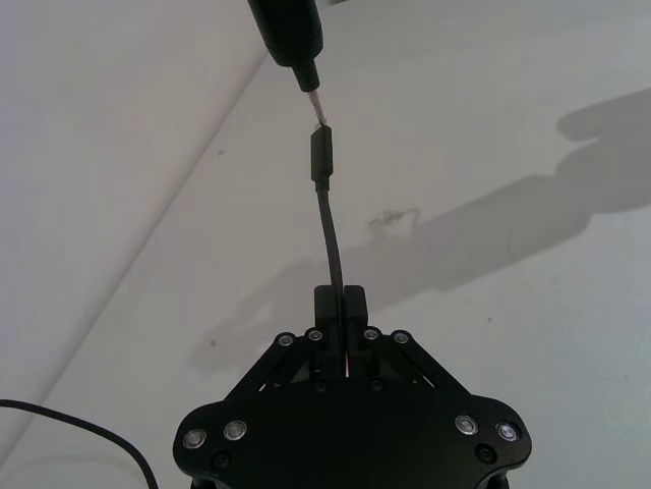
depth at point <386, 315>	28.5 centimetres
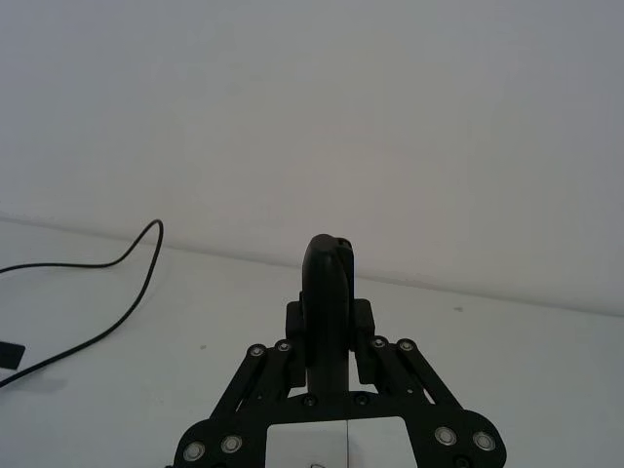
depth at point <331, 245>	15.2 centimetres
